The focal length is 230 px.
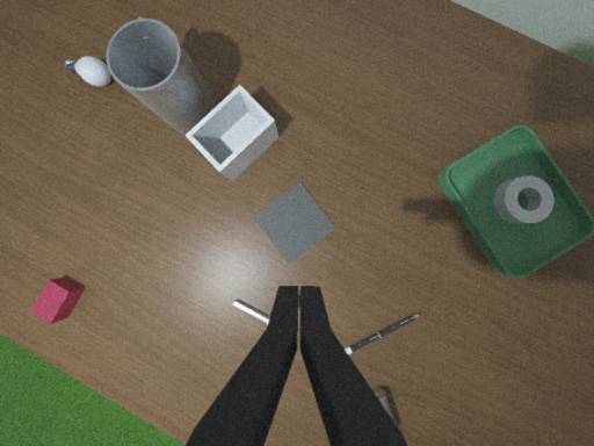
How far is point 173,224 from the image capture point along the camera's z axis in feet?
1.13

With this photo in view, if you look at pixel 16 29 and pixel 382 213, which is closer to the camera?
pixel 382 213

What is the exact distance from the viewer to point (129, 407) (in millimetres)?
330

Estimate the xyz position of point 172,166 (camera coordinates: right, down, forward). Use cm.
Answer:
(-18.9, -8.5, 34.8)

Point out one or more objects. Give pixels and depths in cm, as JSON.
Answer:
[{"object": "bin", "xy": [233, 132], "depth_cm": 34.6}, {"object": "hex key", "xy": [252, 311], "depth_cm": 32.6}, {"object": "mug", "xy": [150, 63], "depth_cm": 29.1}, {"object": "block", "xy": [57, 300], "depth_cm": 31.6}, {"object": "tile", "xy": [294, 223], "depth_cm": 33.7}, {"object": "pencil", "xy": [382, 333], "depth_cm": 31.9}]

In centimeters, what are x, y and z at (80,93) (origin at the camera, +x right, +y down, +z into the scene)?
(-33.8, -20.2, 35.8)

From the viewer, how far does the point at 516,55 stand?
34.5cm

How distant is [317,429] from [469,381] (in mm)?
223

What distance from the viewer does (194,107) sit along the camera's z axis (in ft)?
0.96

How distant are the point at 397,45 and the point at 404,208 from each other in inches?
9.80

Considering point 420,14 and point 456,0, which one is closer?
point 420,14

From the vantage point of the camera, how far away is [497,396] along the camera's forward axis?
31.9 centimetres

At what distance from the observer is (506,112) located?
34.0cm

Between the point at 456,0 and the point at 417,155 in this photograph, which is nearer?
the point at 417,155

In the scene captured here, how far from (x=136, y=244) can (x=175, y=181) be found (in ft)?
0.36

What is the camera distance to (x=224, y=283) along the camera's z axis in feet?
1.10

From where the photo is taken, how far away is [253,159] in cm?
34.1

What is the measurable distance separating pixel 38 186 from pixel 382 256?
530 mm
